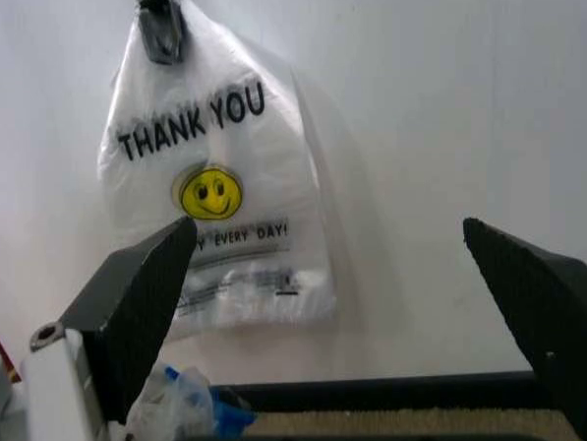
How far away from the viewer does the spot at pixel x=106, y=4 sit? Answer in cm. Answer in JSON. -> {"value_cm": 46.4}
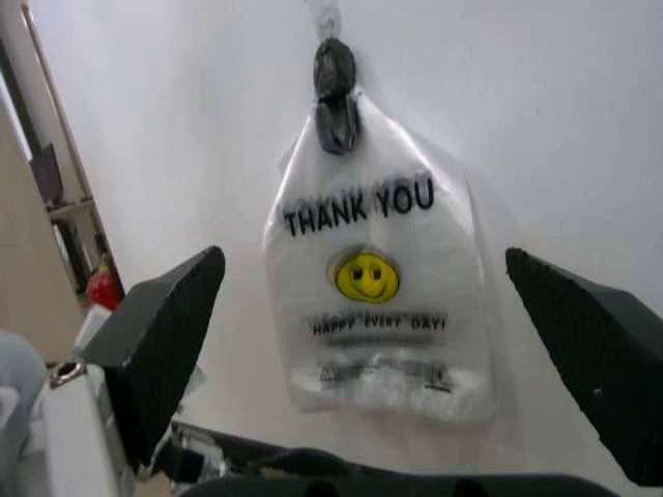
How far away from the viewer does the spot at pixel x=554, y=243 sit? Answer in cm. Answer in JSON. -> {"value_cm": 41.2}
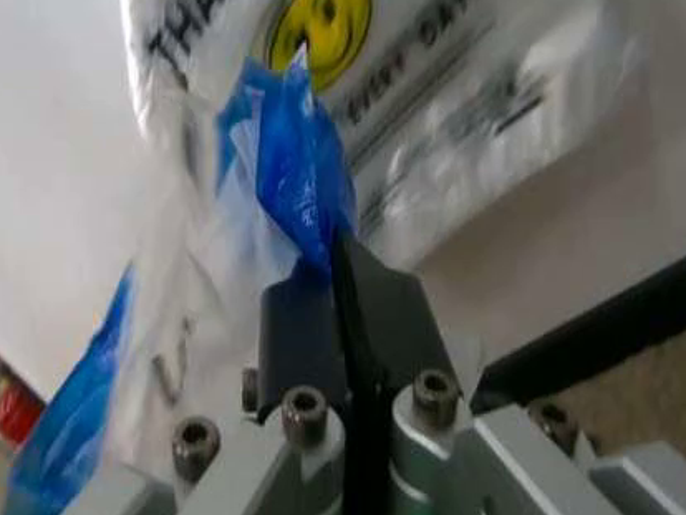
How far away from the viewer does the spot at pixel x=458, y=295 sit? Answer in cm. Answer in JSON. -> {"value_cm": 55.2}
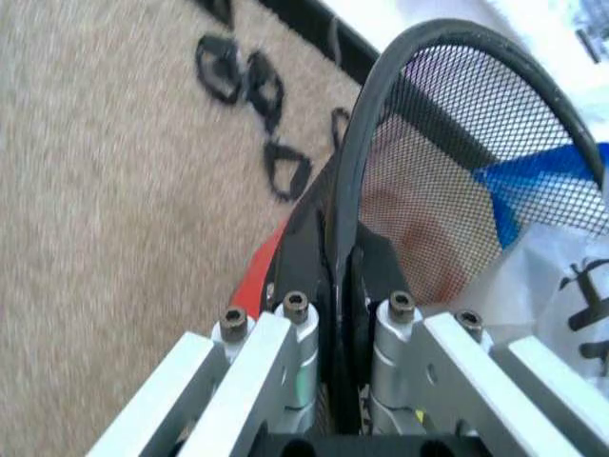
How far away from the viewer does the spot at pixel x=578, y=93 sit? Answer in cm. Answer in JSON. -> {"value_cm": 32.6}
